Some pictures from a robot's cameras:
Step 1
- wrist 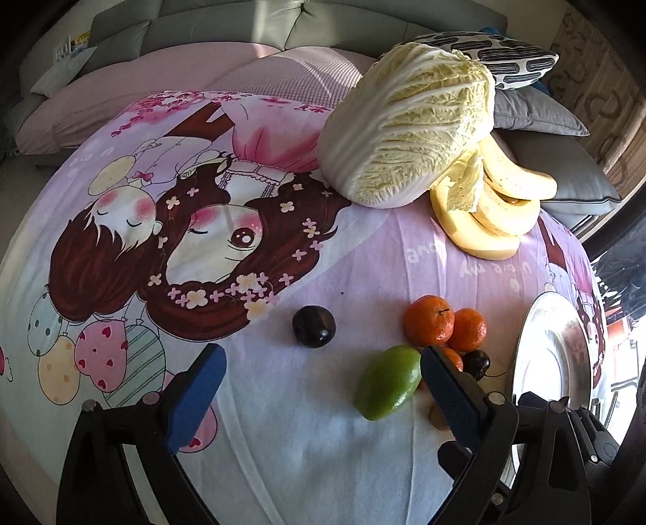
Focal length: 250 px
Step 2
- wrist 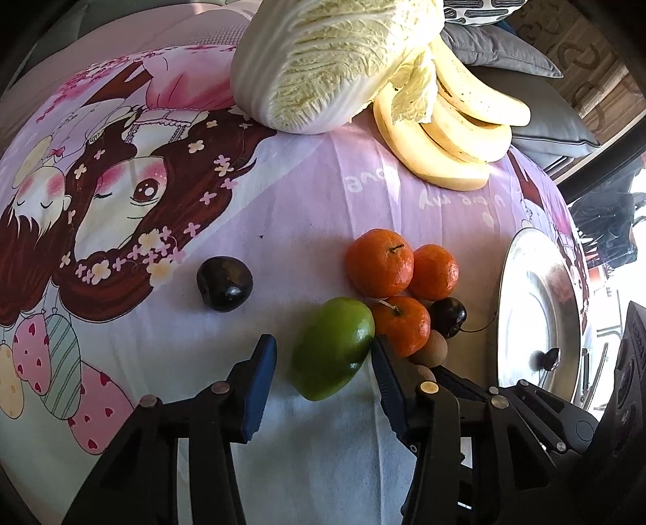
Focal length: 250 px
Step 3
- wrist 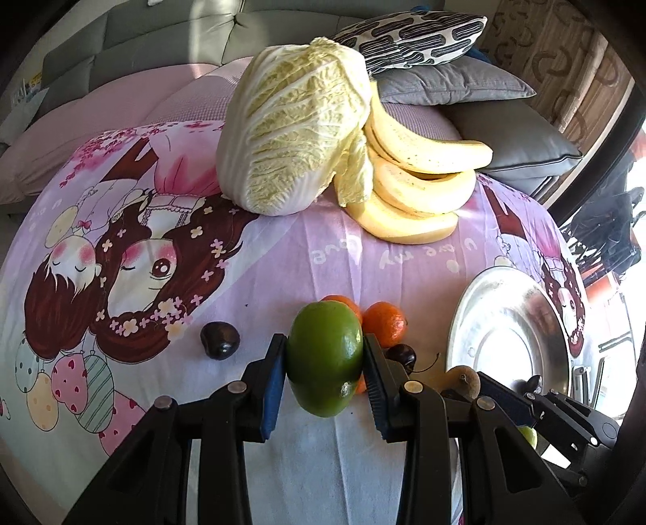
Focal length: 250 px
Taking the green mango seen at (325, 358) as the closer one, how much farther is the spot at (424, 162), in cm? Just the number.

10.1

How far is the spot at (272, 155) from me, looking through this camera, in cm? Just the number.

15.5

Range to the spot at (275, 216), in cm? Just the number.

24.2

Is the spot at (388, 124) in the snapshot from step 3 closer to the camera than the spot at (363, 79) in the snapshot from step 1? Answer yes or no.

No

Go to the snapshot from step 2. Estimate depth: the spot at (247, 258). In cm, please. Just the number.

13.9

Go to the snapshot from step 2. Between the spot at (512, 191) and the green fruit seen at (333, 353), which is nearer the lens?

green fruit seen at (333, 353)

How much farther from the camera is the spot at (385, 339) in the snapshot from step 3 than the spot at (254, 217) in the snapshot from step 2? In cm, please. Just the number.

3.4

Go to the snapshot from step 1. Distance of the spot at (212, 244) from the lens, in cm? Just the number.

19.0

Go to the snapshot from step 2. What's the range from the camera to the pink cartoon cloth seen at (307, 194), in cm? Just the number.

16.0

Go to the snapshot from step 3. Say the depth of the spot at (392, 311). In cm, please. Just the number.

18.5

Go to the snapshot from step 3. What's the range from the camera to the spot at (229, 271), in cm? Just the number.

20.6

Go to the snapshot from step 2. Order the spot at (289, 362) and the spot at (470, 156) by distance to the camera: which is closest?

spot at (289, 362)

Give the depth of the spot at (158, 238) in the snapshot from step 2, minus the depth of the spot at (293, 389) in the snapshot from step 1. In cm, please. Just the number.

-2.7

